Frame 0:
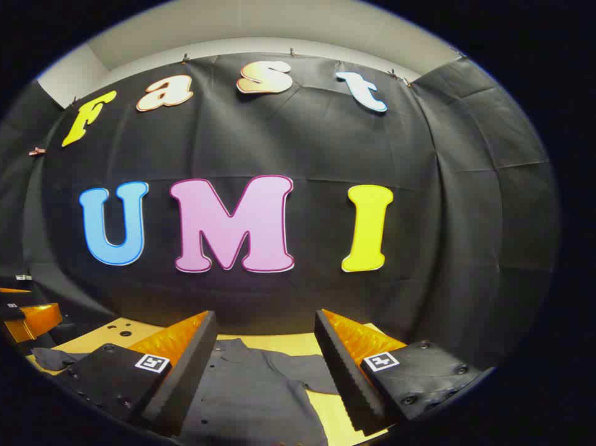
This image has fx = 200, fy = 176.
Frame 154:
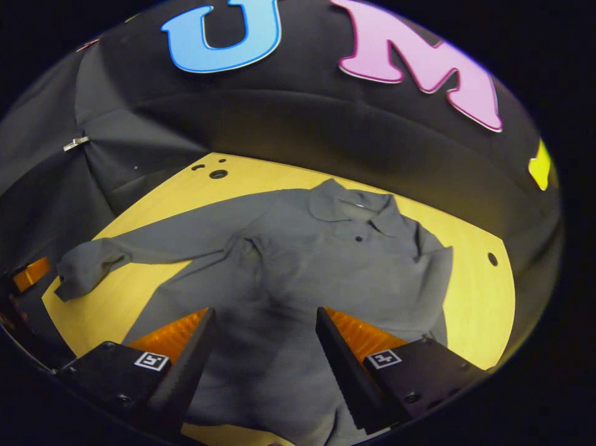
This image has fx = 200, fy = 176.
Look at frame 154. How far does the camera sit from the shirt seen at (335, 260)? 0.329 metres
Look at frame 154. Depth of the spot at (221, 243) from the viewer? 0.315 metres
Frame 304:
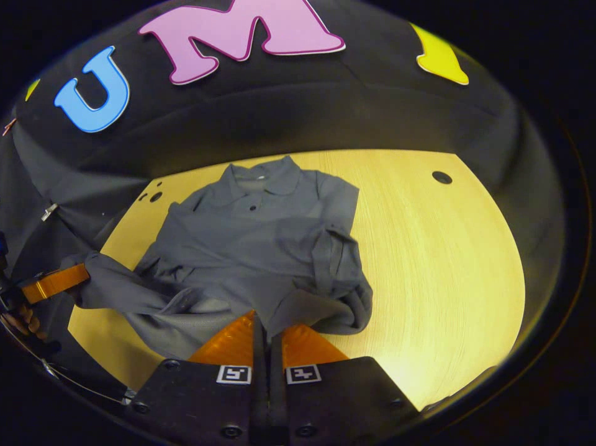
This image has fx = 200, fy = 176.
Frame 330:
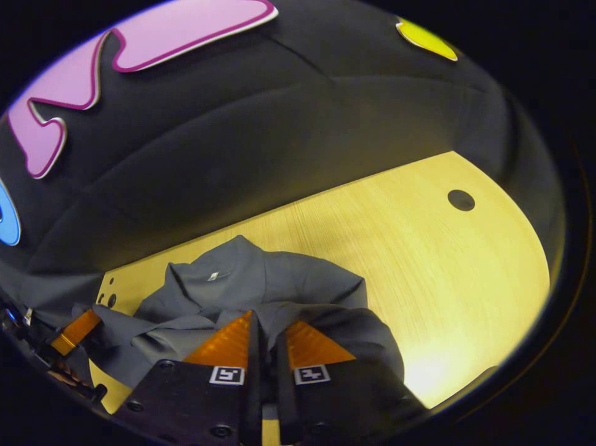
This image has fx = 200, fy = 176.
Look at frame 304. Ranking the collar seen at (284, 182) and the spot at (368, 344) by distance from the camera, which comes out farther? the collar seen at (284, 182)
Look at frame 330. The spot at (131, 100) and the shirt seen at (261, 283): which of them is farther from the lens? the shirt seen at (261, 283)
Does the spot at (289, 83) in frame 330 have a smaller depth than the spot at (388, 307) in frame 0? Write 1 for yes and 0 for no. 1
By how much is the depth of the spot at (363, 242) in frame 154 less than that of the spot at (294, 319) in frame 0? 0.225 metres
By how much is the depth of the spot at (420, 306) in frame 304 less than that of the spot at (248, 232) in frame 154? 0.124 metres
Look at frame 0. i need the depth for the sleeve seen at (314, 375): 0.377 metres
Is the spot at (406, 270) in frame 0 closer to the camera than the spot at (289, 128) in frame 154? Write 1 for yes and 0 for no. 0
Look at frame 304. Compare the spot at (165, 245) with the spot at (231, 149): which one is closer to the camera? the spot at (165, 245)
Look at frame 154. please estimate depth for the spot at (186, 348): 0.073 metres
